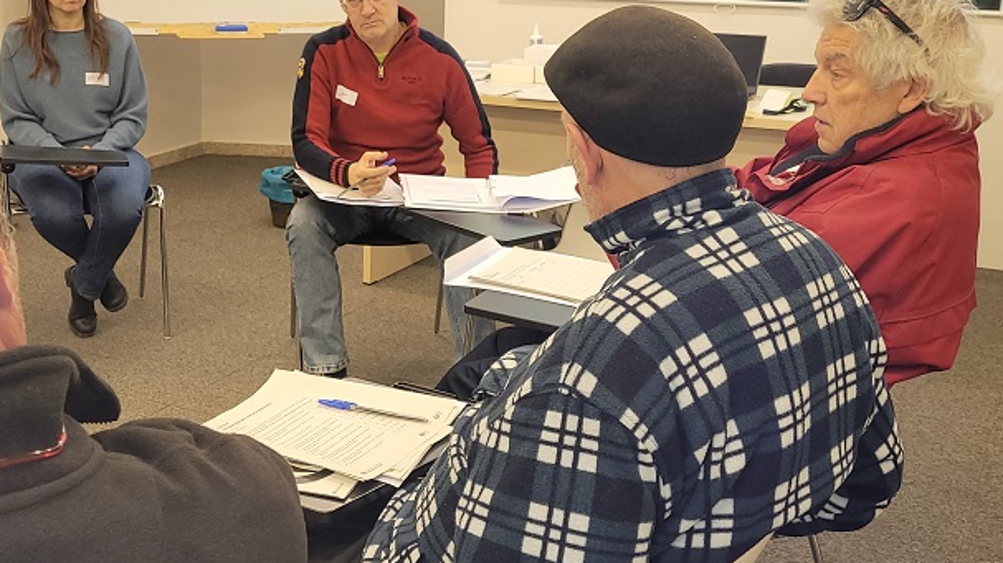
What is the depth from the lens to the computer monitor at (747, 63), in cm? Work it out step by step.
Edges: (717, 33), (753, 96)
Real size parallel to the image plane ≈ 24.0 cm
Size in pixels = √((753 - 717)² + (96 - 33)²) = 73 px
Focal length ≈ 1130 px
Depth = focal length · real size / size in pixels = 1130 · 24.0 / 73 = 371.5 cm
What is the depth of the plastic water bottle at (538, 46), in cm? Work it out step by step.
Edges: (538, 23), (539, 73)
Real size parallel to the image plane ≈ 18.2 cm
Size in pixels = √((539 - 538)² + (73 - 23)²) = 50 px
Depth = focal length · real size / size in pixels = 1130 · 18.2 / 50 = 411.3 cm
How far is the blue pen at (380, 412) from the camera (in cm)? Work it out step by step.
Edges: (318, 401), (428, 420)
Real size parallel to the image plane ≈ 15.1 cm
Size in pixels = √((428 - 318)² + (420 - 401)²) = 112 px
Depth = focal length · real size / size in pixels = 1130 · 15.1 / 112 = 152.3 cm
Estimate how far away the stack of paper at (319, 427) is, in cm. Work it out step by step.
Edges: (206, 422), (427, 455)
Real size parallel to the image plane ≈ 28.7 cm
Size in pixels = √((427 - 206)² + (455 - 422)²) = 223 px
Depth = focal length · real size / size in pixels = 1130 · 28.7 / 223 = 145.4 cm
